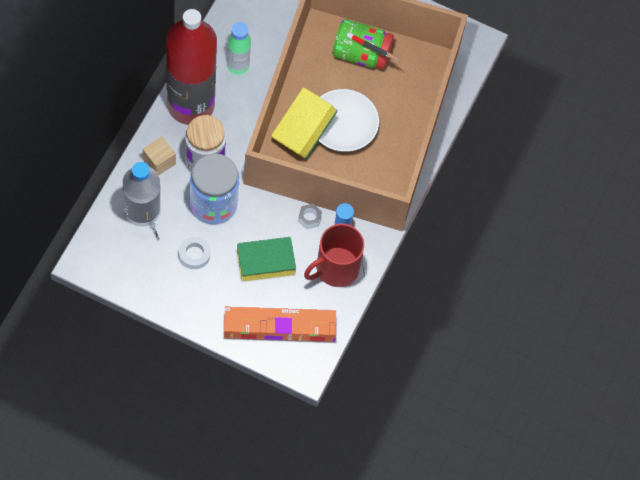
[request] which one closer to camera, the point at 417,268 or the block at pixel 159,155?
A. the block at pixel 159,155 B. the point at 417,268
[reply] A
[request] quick q: the sponge at pixel 266,259 under 4.6 m from the cam?
A. No B. Yes
[reply] B
[request] Say how far the point at 417,268 is from the bowl at pixel 350,121.
A. 0.65 m B. 1.22 m
[reply] A
[request] Estimate depth: the bowl at pixel 350,121.
A. 3.66 m B. 1.85 m
[reply] A
[request] The sponge at pixel 266,259 and the block at pixel 159,155: distance?
A. 0.54 m B. 0.27 m C. 2.05 m D. 1.05 m
[reply] B
[request] What's the range from the camera to the point at 192,86?
A. 3.51 m B. 1.71 m C. 7.20 m D. 0.83 m
[reply] A
